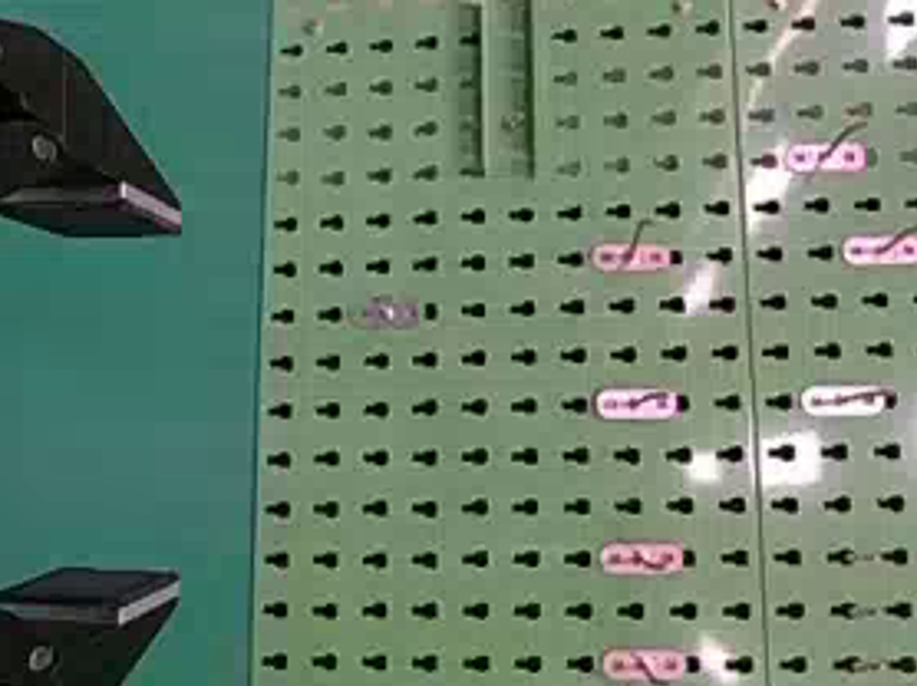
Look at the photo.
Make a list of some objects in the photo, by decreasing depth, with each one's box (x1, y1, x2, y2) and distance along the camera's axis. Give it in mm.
1. pink pegboard hook: [590, 244, 673, 274], 758 mm
2. pink pegboard hook: [785, 142, 868, 175], 755 mm
3. pink pegboard hook: [594, 389, 683, 422], 737 mm
4. pink pegboard hook: [802, 386, 897, 416], 724 mm
5. pink pegboard hook: [600, 541, 686, 577], 719 mm
6. pink pegboard hook: [604, 650, 689, 686], 704 mm

